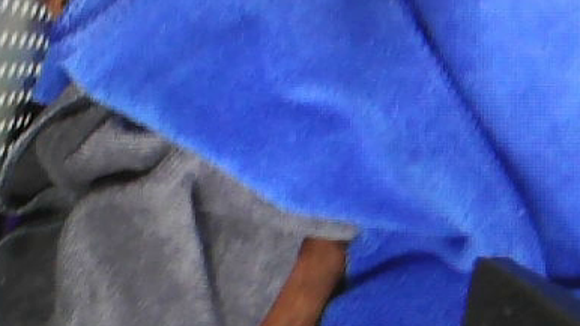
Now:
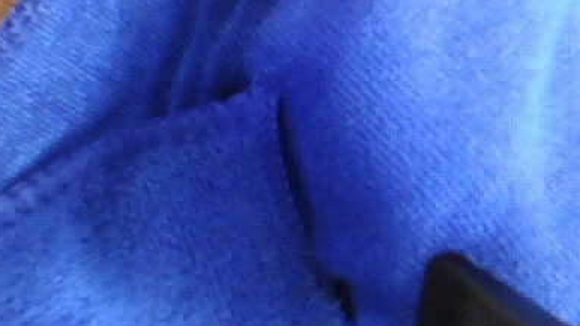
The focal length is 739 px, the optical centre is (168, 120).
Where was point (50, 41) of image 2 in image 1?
out of view
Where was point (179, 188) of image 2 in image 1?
out of view
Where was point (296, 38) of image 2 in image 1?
out of view
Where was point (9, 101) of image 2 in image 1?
out of view
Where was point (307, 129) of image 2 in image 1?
out of view
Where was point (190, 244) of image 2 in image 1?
out of view
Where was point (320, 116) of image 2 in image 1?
out of view
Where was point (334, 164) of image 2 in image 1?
out of view
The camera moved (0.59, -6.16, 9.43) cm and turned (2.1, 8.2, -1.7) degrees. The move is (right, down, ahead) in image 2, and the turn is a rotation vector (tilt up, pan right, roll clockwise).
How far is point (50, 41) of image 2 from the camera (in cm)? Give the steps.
In image 1: out of view, so can't triangulate
Depth ≈ 14.1 cm
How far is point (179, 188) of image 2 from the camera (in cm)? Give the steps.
In image 1: out of view, so can't triangulate
Depth ≈ 12.7 cm
